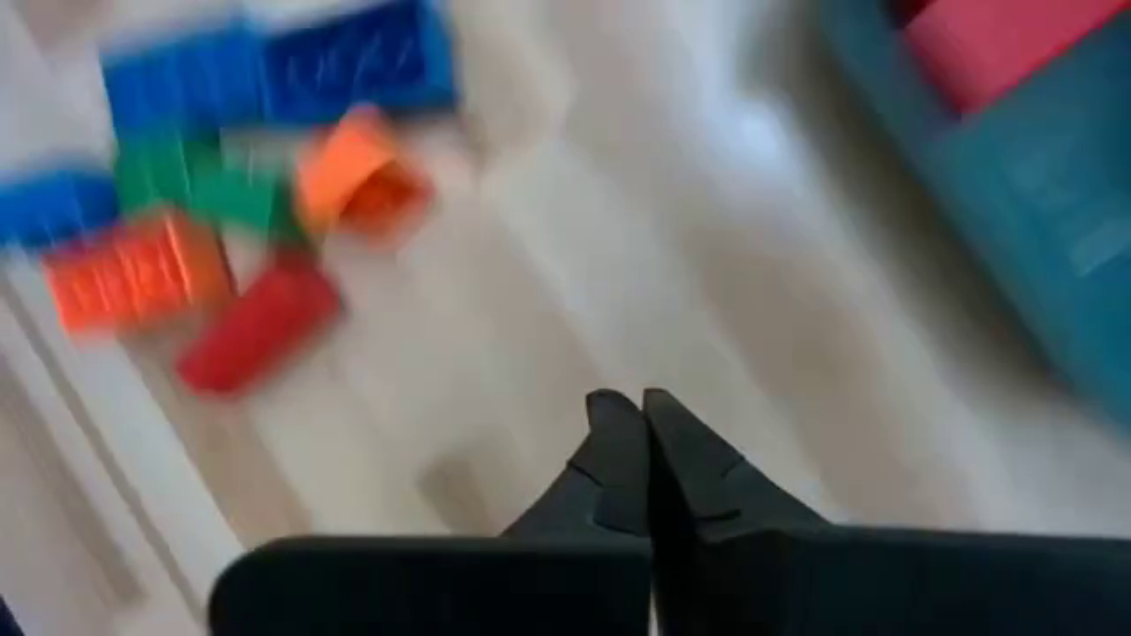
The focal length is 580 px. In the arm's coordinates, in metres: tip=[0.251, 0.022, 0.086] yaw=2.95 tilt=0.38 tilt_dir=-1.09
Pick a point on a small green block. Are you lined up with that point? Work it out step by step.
Small green block: at (241, 196)
Where the gripper would land: (672, 361)
Offset right in the picture ≈ -0.144 m
Offset up in the picture ≈ 0.057 m
Picture right, in the arm's axes = (cos(yaw), sin(yaw)) = (cos(2.95), sin(2.95)) = (-0.982, 0.190)
Picture up, in the arm's axes = (-sin(yaw), cos(yaw)) = (-0.190, -0.982)
Move = offset right * picture right + offset up * picture up = -0.144 * (-0.982, 0.190) + 0.057 * (-0.190, -0.982) = (0.131, -0.083) m
Goal = tip + move = (0.251, 0.022) + (0.131, -0.083) = (0.382, -0.061) m
Length of the move = sqrt(0.131^2 + (-0.083)^2) = 0.155 m
Lined up (within 0.02 m)? 0.155 >= 0.02, so no
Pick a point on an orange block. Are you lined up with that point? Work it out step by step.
Orange block: at (128, 280)
Where the gripper would land: (672, 361)
Offset right in the picture ≈ -0.203 m
Offset up in the picture ≈ 0.029 m
Picture right, in the arm's axes = (cos(yaw), sin(yaw)) = (cos(2.95), sin(2.95)) = (-0.982, 0.190)
Picture up, in the arm's axes = (-sin(yaw), cos(yaw)) = (-0.190, -0.982)
Move = offset right * picture right + offset up * picture up = -0.203 * (-0.982, 0.190) + 0.029 * (-0.190, -0.982) = (0.194, -0.067) m
Goal = tip + move = (0.251, 0.022) + (0.194, -0.067) = (0.445, -0.045) m
Length of the move = sqrt(0.194^2 + (-0.067)^2) = 0.205 m
Lined up (within 0.02 m)? 0.205 >= 0.02, so no
